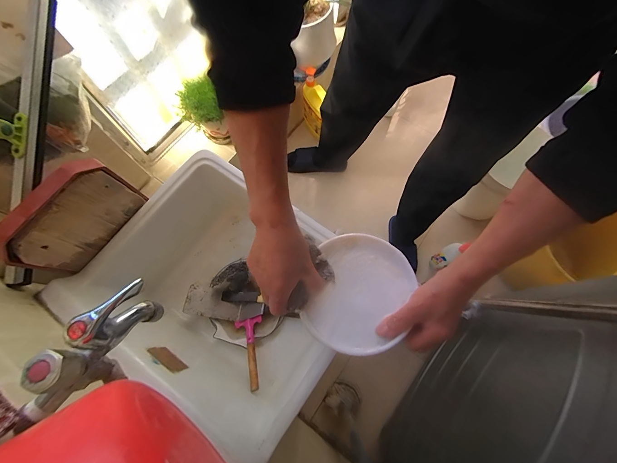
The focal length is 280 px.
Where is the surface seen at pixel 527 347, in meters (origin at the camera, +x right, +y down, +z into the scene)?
(0.439, 0.233, 0.570)

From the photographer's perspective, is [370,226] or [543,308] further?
[370,226]

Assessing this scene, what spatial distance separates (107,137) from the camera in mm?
746

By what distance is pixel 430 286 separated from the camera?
1.167 ft

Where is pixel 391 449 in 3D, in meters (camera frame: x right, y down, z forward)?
(0.219, 0.573, 0.746)

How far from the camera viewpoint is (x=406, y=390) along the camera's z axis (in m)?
0.873

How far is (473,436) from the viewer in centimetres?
53.7

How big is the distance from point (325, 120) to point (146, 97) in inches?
21.52

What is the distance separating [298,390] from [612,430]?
1.332 feet

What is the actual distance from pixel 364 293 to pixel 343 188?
0.722m

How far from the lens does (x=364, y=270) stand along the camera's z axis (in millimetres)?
403

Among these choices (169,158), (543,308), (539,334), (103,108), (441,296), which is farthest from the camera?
(169,158)

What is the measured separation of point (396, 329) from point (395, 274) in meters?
0.075

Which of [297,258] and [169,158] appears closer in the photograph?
[297,258]

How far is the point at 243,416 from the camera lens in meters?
0.605

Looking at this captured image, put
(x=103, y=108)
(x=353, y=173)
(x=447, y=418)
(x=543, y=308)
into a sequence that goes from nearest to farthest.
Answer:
(x=543, y=308) → (x=447, y=418) → (x=103, y=108) → (x=353, y=173)

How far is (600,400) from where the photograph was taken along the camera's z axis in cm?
36.1

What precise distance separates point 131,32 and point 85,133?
1.048 feet

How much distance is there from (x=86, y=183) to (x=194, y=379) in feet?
1.509

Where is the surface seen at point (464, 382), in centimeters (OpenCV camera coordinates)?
(35.4, 34.3, 64.6)

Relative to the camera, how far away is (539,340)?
21.98 inches

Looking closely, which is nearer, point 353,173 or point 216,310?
point 216,310

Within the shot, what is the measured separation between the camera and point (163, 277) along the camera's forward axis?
0.716 meters
